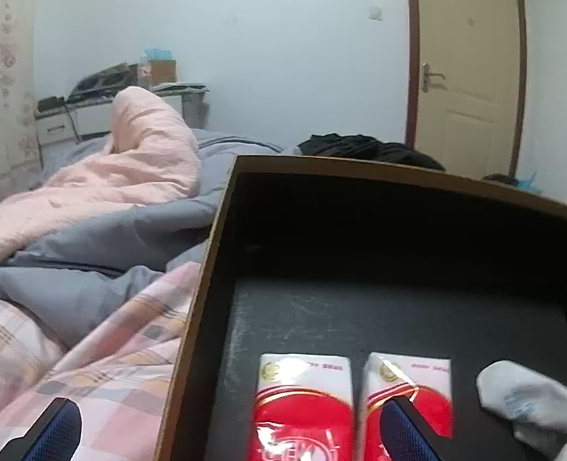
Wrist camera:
depth from camera for the surface at (283,30)
[A] 212 centimetres
[B] 377 centimetres
[C] 671 centimetres
-> A
Length of the straight line joining the surface at (299,15) and the surface at (174,86)?
[A] 97 centimetres
[B] 538 centimetres
[C] 304 centimetres
[D] 172 centimetres
-> A
Determine whether the surface at (404,456) or the surface at (509,343) is closer to the camera.
[A] the surface at (404,456)
[B] the surface at (509,343)
-> A
Give me the range from the camera to the surface at (153,288).
[A] 15 centimetres
[B] 32 centimetres
-> B
Please tell me the depth of the surface at (299,15) as seen from the camera.
[A] 208 centimetres
[B] 57 centimetres
[C] 109 centimetres
[D] 397 centimetres
-> A
